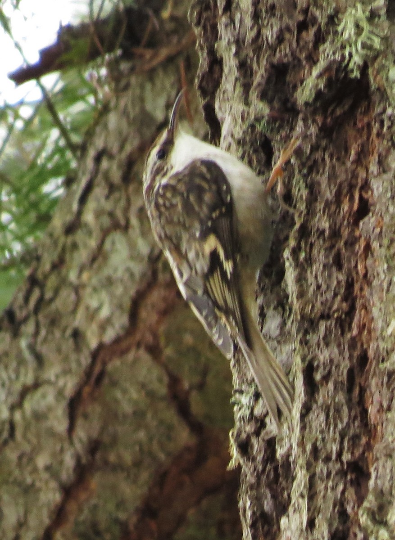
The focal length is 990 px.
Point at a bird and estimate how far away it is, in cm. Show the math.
Pixel: (215, 245)
Opposite edges: (178, 96), (278, 431)
Size in the image = sqrt((278 - 178)^2 + (431 - 96)^2) = 350 px
Real size: about 12.0 cm
Depth = focal length * real size / size in the image = 990 * 12.0 / 350 = 33.9 cm
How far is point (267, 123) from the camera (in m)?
0.31
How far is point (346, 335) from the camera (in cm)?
27.0
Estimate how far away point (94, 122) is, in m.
0.43
